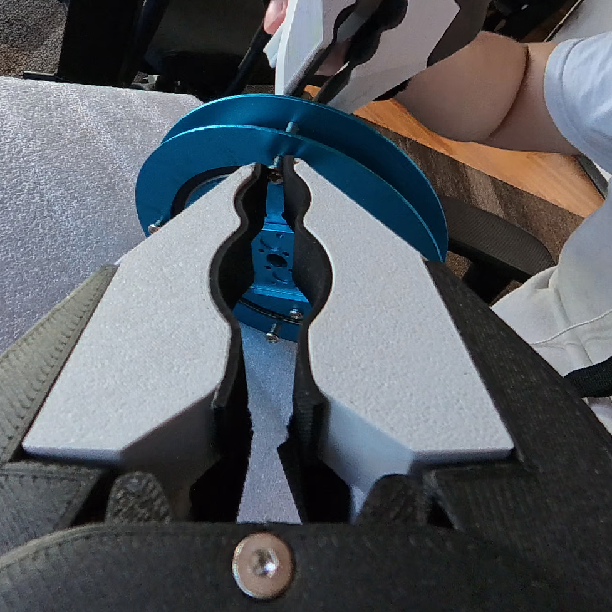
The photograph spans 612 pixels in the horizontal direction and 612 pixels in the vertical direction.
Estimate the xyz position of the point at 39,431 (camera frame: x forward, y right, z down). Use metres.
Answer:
(0.069, -0.036, 0.016)

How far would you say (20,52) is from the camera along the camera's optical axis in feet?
4.327

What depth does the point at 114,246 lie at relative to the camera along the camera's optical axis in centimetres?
23.0

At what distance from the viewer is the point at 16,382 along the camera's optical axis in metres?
0.075

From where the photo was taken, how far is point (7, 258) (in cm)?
20.1

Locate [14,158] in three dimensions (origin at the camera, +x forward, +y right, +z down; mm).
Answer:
(233, -145, -74)

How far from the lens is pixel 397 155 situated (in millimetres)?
156

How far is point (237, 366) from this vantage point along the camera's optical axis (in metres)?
0.079

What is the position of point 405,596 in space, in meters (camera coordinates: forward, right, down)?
(0.054, 0.009, 0.026)

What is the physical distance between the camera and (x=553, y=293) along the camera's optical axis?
38.7 centimetres

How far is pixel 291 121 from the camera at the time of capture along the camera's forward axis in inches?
5.92

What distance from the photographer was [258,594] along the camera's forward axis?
0.186 feet
